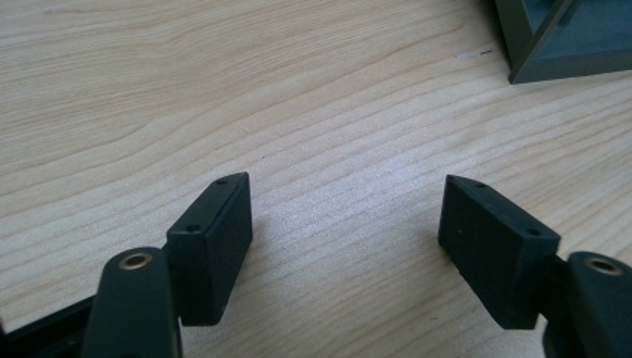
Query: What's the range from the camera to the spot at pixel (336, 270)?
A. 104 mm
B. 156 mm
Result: A.
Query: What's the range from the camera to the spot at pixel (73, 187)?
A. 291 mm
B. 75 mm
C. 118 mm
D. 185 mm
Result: C.
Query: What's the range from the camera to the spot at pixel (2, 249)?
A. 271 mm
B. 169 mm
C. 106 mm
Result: C.
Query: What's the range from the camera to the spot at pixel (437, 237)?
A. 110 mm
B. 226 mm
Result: A.
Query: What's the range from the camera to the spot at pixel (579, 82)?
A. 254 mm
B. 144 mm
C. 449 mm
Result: B.
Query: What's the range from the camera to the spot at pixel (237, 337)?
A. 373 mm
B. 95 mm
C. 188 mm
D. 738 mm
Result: B.
